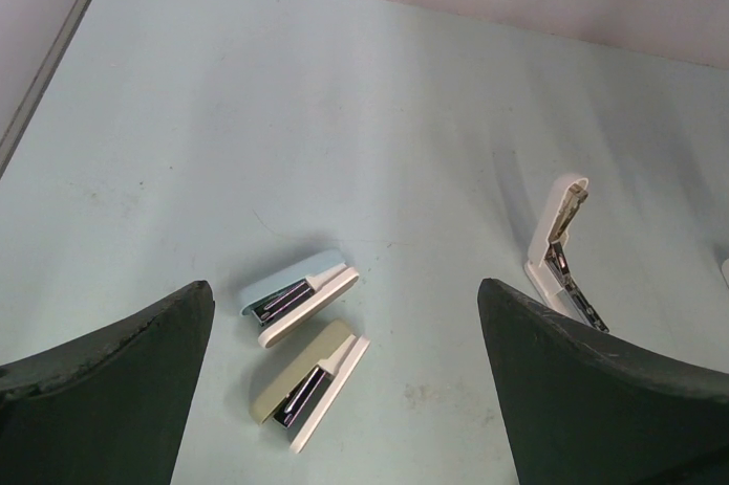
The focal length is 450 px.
What's your best estimate of how long the stapler at <314, 377> is? [centimetres] Format: JSON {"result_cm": 9.2}
To grasp the stapler at <314, 377>, what opening width is needed? [centimetres] Format: JSON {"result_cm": 4.3}
Report the depth value at the stapler at <314, 377>. [centimetres] Format: JSON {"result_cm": 35.3}
